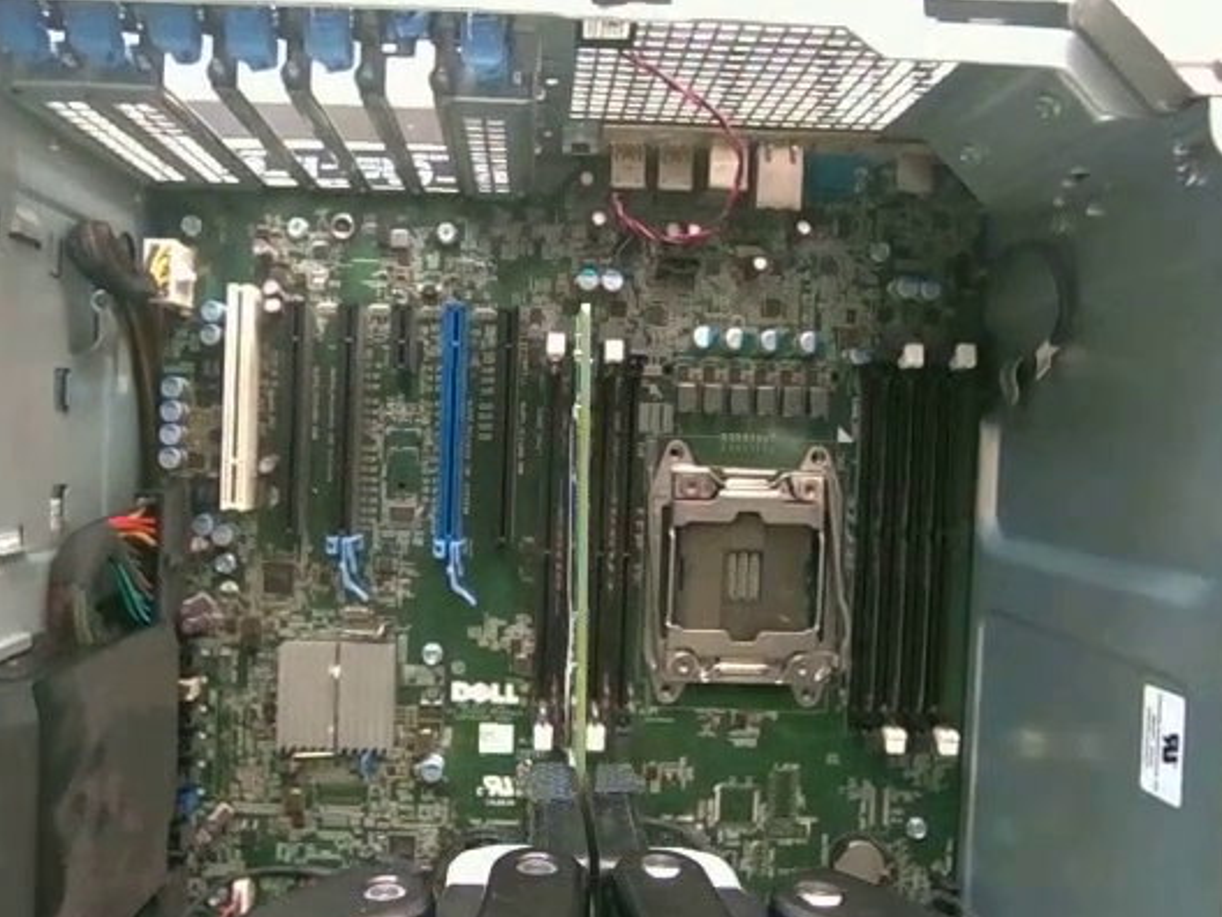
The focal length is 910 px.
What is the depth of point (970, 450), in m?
0.36
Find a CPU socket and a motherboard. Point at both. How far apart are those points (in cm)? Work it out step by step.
CPU socket: pixel (744, 552), depth: about 35.7 cm
Motherboard: pixel (558, 487), depth: about 35.6 cm
Difference in the image plane: about 7.7 cm
Depth difference = 35.7 - 35.6 = 0.1 cm
Distance = sqrt(difference in the image plane^2 + depth difference^2) = sqrt(7.7^2 + 0.1^2) = 7.7 cm
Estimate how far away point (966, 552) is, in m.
0.36
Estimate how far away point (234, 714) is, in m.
0.36
